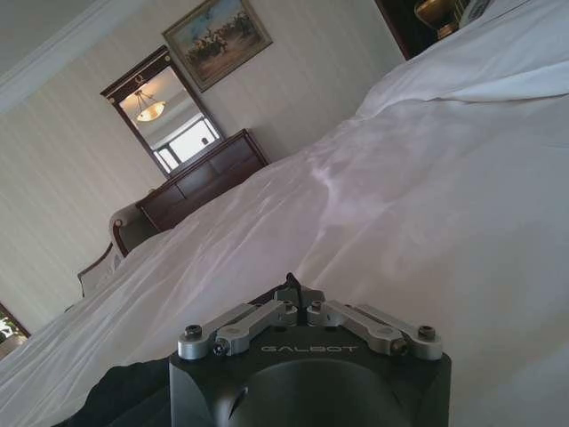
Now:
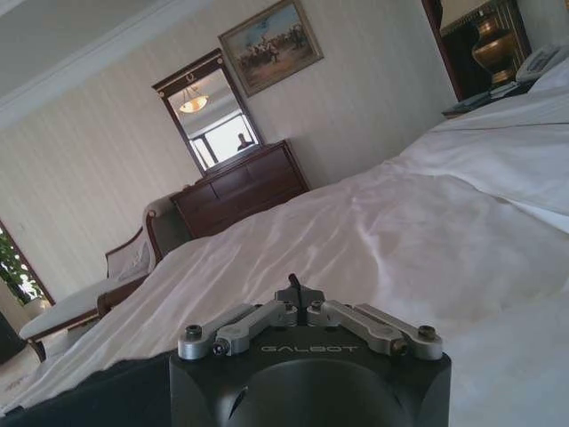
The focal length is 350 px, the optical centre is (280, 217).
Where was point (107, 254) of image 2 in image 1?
[79, 275]
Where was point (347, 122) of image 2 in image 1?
[305, 104]
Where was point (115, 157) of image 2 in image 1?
[72, 173]
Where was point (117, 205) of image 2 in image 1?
[83, 222]
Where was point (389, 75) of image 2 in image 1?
[340, 51]
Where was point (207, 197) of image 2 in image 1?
[175, 199]
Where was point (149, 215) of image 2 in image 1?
[116, 225]
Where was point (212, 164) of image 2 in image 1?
[177, 166]
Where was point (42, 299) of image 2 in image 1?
[18, 335]
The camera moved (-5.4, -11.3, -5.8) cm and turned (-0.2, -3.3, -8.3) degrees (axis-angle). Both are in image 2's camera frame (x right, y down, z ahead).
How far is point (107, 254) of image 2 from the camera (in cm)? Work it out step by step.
Same point in image 1: (79, 275)
Lens distortion: small
Without the rotation = (79, 275) rotated by (0.2, 3.3, 8.3) degrees = (99, 245)
Parallax in y = 245 - 254 = -9 px, too small to triangulate
Depth by eye ≈ 375.9 cm
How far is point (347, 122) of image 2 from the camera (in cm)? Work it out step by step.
Same point in image 1: (305, 104)
Lens distortion: small
Without the rotation = (305, 104) rotated by (0.2, 3.3, 8.3) degrees = (342, 108)
Parallax in y = 108 - 122 = -14 px
Pixels from centre = 108 - 217 = -109 px
Depth = (focal length · move down - pixels from centre · move ahead) / parallax = (350 · (-11.3) - (-109) · (-5.8)) / (-14) = (-3955 - 632.2) / (-14) = -4587.2 / (-14) = 327.7 cm
